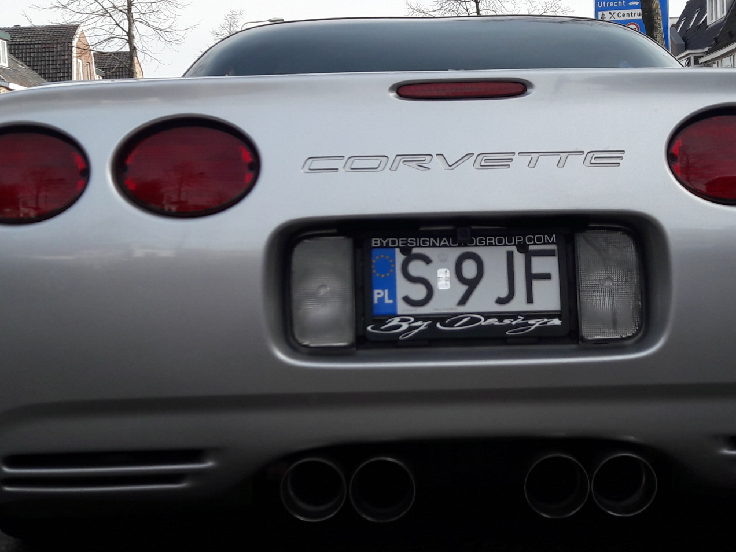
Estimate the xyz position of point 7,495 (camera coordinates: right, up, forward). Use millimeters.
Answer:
(-648, -396, 2231)

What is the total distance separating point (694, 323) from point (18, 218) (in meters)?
1.20

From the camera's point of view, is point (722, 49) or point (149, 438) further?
point (722, 49)

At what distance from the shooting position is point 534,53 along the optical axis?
3.15 meters

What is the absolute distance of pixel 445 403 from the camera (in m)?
2.11

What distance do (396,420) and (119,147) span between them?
27.5 inches

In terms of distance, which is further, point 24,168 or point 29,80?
point 29,80

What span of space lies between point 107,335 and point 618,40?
1818 millimetres

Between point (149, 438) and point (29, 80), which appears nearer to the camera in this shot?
point (149, 438)

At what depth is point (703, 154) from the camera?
216cm

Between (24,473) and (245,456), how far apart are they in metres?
0.41

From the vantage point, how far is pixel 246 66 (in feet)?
10.5

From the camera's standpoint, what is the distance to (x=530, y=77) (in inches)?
87.2

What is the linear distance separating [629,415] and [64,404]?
38.9 inches

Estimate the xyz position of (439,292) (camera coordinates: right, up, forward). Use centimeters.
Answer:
(13, -3, 218)

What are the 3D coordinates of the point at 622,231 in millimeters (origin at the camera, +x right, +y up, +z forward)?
(458, 81, 2168)

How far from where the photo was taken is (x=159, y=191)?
2174 millimetres

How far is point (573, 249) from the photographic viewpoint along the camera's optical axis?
218 centimetres

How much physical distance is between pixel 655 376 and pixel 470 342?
33 centimetres

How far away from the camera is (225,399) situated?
2119mm

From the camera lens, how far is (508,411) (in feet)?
6.93
